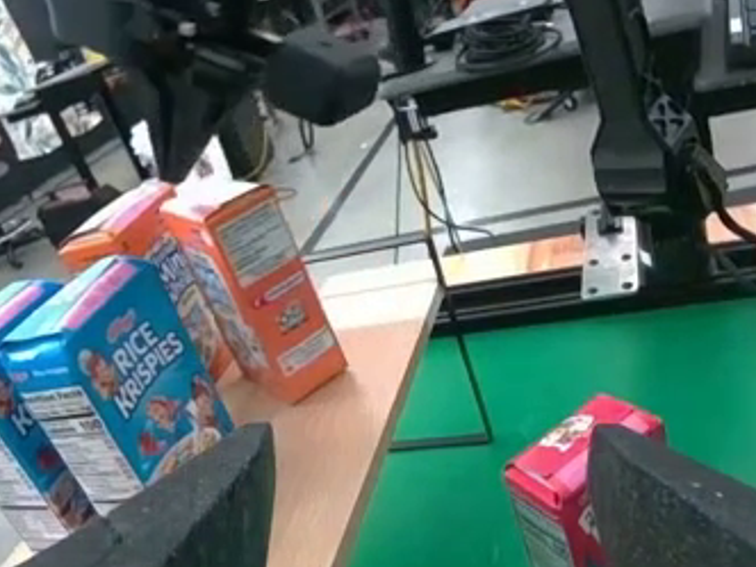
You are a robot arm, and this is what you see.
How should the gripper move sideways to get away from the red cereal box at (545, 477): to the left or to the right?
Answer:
Left.
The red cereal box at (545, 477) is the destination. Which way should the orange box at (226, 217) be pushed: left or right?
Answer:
Right.
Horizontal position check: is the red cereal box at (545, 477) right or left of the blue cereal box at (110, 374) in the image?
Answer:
Right.
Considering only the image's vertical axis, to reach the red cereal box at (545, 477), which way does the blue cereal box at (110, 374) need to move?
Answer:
Down.
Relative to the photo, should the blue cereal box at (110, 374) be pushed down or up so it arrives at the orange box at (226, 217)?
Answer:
Up.
